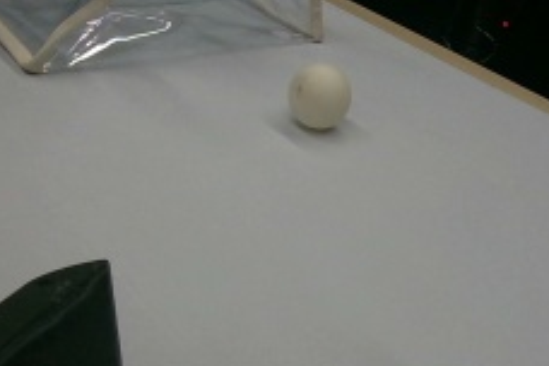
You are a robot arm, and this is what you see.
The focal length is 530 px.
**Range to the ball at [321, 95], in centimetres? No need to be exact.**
That's 31 centimetres.

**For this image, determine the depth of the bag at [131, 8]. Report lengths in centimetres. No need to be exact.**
44 centimetres, roughly.

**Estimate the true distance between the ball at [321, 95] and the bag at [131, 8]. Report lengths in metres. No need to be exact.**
Roughly 0.23 metres.

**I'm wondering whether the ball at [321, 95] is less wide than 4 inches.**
Yep.

